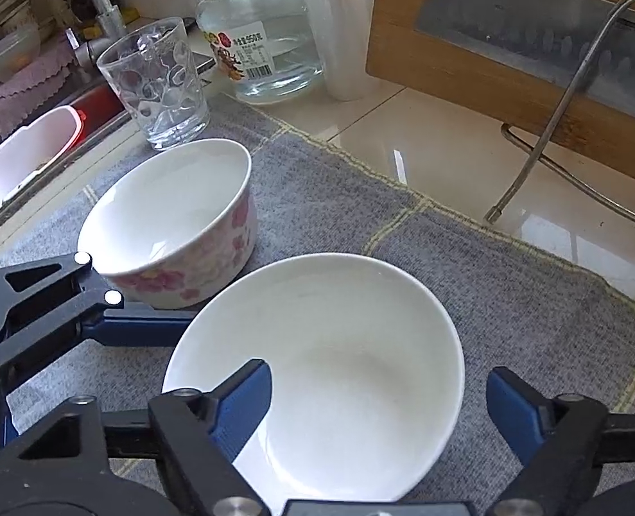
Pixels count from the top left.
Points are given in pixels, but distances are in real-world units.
dist point (321,51) to point (549,188) = 21.1 cm
which nearer point (321,51) or point (302,213) = point (302,213)
distance camera to point (512,156) = 28.6 cm
point (321,56) distance from point (302,213) = 15.5 cm
point (506,10) camera depth = 19.7 cm
